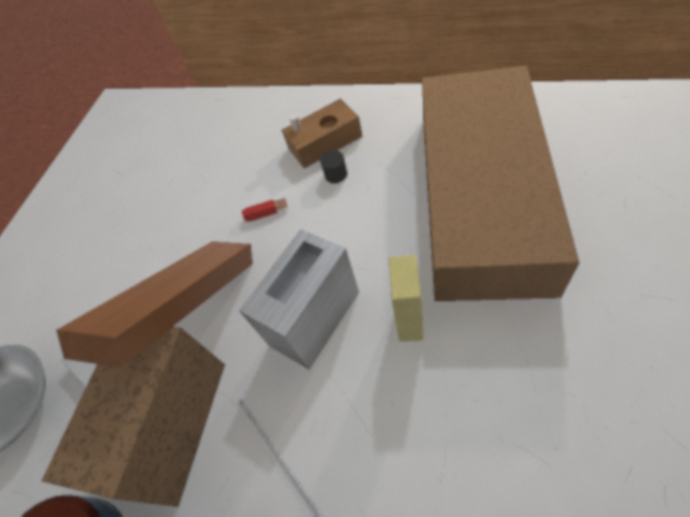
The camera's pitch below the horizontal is 56 deg.
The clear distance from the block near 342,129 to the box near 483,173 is 0.065 m.
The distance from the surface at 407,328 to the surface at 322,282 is 0.073 m.
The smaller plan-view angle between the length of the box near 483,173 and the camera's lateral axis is 87 deg.
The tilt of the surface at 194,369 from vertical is 0 deg.
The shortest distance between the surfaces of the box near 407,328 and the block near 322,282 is 0.034 m.
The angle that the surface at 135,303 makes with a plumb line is 51 deg.
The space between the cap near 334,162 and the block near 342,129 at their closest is 0.018 m.
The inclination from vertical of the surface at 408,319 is 0 deg.
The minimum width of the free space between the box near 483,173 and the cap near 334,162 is 0.079 m.
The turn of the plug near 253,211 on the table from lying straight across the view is 14 deg.
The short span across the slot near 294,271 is 0.019 m.
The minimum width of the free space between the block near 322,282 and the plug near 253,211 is 0.085 m.
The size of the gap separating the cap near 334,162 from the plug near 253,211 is 0.047 m.
